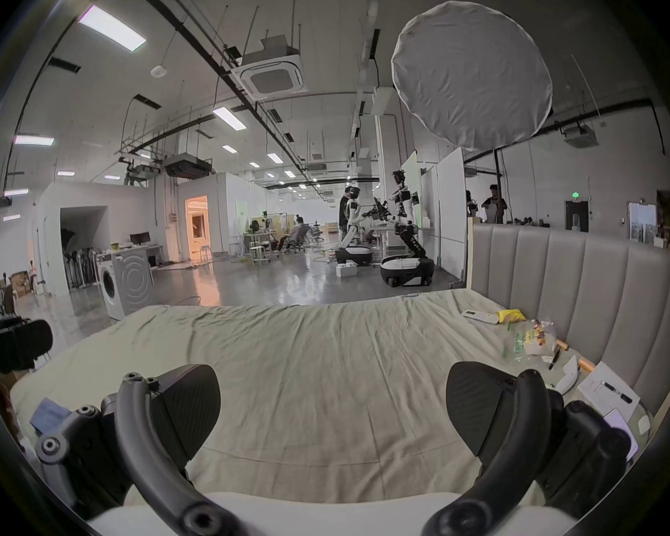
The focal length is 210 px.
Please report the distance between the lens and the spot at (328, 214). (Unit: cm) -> Around 709.5 centimetres.
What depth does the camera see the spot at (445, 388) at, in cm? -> It's about 40.2 centimetres away.
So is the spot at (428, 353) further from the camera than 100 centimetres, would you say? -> no
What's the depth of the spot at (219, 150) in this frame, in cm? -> 611.0 centimetres, roughly.
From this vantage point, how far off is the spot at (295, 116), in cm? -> It's 583.0 centimetres away.
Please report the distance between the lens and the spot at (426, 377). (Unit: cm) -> I'd estimate 45.4 centimetres.
